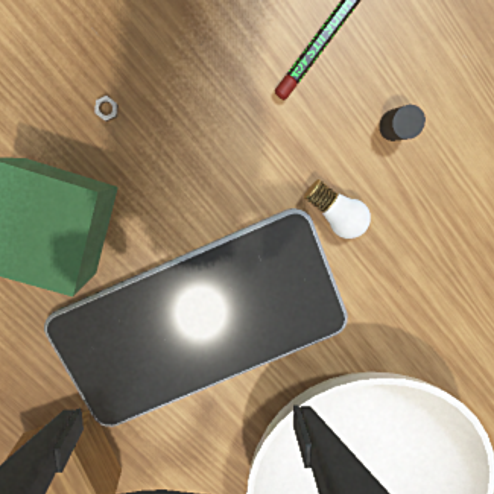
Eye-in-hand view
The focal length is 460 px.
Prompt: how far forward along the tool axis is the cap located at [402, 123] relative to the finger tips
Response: 94 mm.

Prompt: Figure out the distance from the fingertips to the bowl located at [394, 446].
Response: The fingertips are 176 mm from the bowl.

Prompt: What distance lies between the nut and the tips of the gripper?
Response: roughly 151 mm

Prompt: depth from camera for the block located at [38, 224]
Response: 189 mm.

